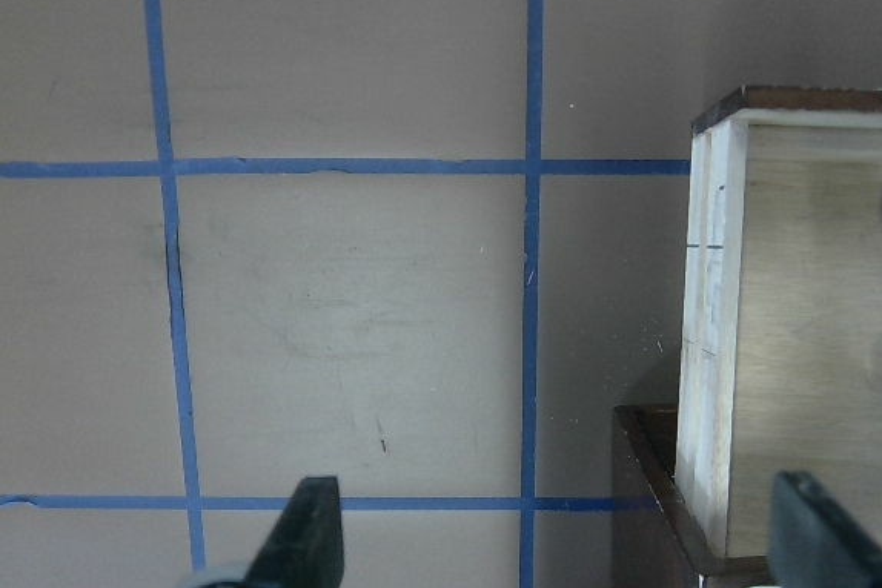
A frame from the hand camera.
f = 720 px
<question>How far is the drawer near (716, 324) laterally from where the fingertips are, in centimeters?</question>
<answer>Right: 8.1 cm.</answer>
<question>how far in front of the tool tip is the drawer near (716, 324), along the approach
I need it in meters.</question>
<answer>0.171 m.</answer>
